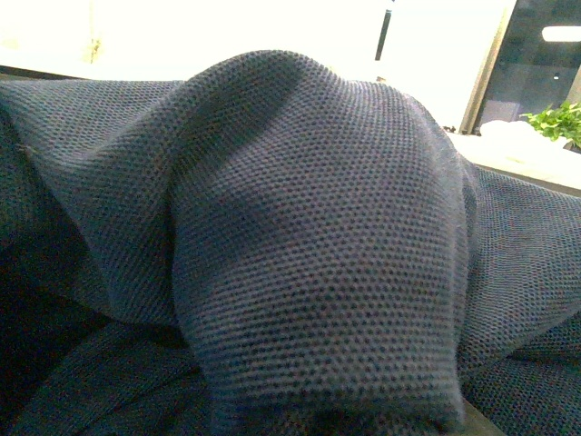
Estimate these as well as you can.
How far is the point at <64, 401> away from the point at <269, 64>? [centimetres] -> 8.4 cm
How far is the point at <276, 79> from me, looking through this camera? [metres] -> 0.064 m
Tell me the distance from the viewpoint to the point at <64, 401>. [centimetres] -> 8.0 cm
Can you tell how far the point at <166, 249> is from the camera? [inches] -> 2.6 in
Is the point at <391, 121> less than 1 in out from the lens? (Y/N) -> N
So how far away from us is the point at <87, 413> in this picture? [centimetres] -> 7.7 cm
